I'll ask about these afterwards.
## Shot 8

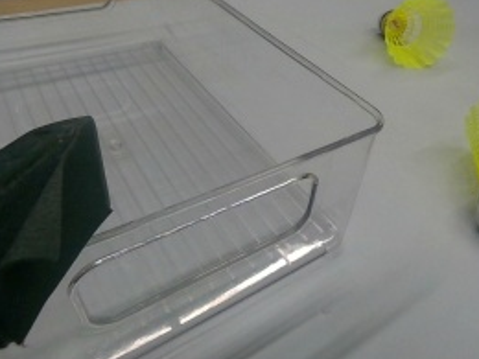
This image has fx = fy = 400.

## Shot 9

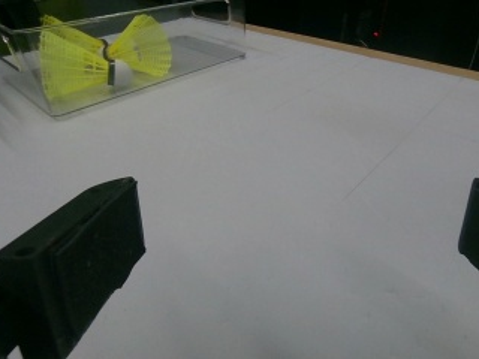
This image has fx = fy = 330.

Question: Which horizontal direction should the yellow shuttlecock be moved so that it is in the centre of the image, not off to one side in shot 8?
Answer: Left.

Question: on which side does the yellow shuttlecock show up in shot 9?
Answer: Left.

